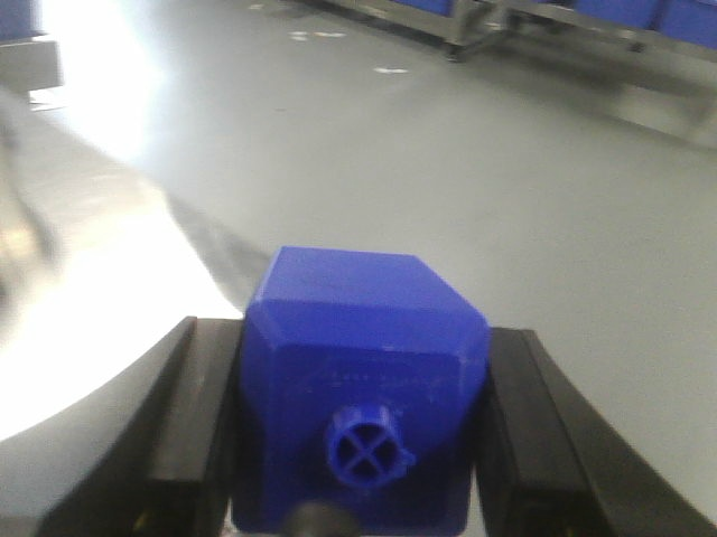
depth offset the spot at pixel x=575, y=198 relative to the round cap knob seen at x=364, y=444 = 172.0 cm
